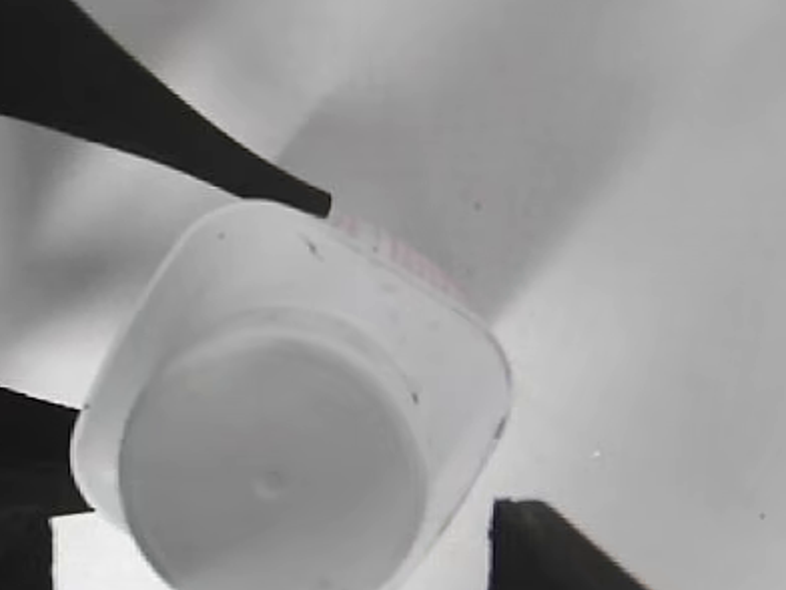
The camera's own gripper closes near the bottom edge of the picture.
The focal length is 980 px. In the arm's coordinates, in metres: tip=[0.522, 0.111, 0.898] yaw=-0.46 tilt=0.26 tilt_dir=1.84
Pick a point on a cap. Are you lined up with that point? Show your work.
Cap: at (273, 474)
Going straight down, the gripper lands at: (273, 573)
Error right in the picture: about 0.000 m
Error up in the picture: about 0.013 m
Picture right, in the arm's axes = (cos(yaw), sin(yaw)) = (cos(-0.46), sin(-0.46)) = (0.896, -0.444)
Picture up, in the arm's axes = (-sin(yaw), cos(yaw)) = (0.444, 0.896)
Move = error right * picture right + error up * picture up = 0.000 * (0.896, -0.444) + 0.013 * (0.444, 0.896) = (0.006, 0.012) m
Goal = tip + move = (0.522, 0.111) + (0.006, 0.012) = (0.528, 0.123) m
Distance to move = sqrt(0.006^2 + 0.012^2) = 0.013 m
Lined up (within 0.02 m)? 0.013 < 0.02, so yes
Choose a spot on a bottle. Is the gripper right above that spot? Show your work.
Bottle: at (438, 356)
Going straight down, the gripper lands at: (273, 573)
Error right in the picture: about 0.020 m
Error up in the picture: about 0.023 m
Picture right, in the arm's axes = (cos(yaw), sin(yaw)) = (cos(-0.46), sin(-0.46)) = (0.896, -0.444)
Picture up, in the arm's axes = (-sin(yaw), cos(yaw)) = (0.444, 0.896)
Move = error right * picture right + error up * picture up = 0.020 * (0.896, -0.444) + 0.023 * (0.444, 0.896) = (0.028, 0.012) m
Goal = tip + move = (0.522, 0.111) + (0.028, 0.012) = (0.550, 0.123) m
Distance to move = sqrt(0.028^2 + 0.012^2) = 0.030 m
Lined up (within 0.02 m)? 0.030 >= 0.02, so no
